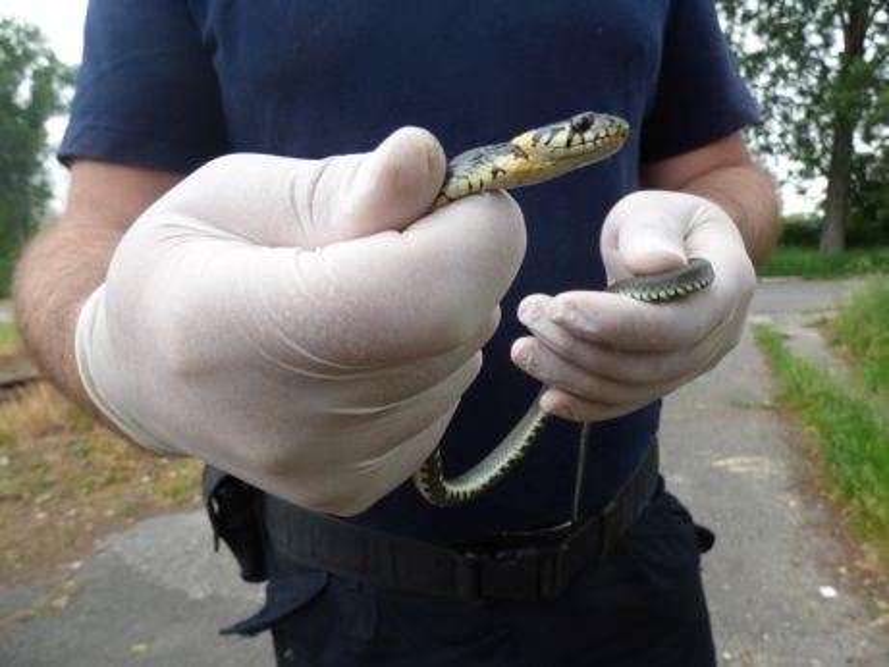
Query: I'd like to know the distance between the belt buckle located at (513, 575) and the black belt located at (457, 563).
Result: 0.045 metres or so.
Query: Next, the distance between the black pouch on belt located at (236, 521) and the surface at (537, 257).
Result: About 0.330 metres apart.
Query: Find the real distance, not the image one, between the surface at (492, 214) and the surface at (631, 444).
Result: Somewhere around 0.310 metres.
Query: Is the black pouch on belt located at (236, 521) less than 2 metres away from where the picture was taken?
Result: Yes
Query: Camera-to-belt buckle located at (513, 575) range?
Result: Around 0.908 metres.
